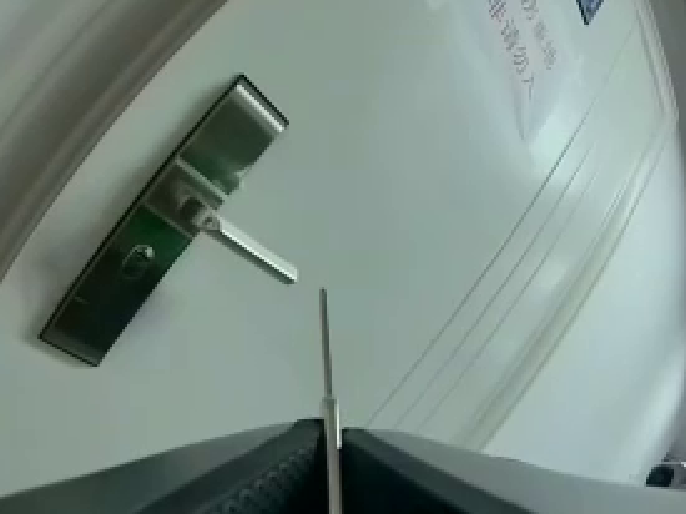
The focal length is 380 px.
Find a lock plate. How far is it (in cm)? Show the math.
Pixel: (160, 230)
Edges: (132, 200), (189, 245)
Apparent size = sqrt((189 - 132)**2 + (245 - 200)**2) = 73 px
Physical size ~ 6.7 cm
Depth = focal length * physical size / apparent size = 380 * 6.7 / 73 = 34.9 cm
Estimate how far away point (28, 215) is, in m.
0.315
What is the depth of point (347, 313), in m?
0.486
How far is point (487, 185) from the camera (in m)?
0.540
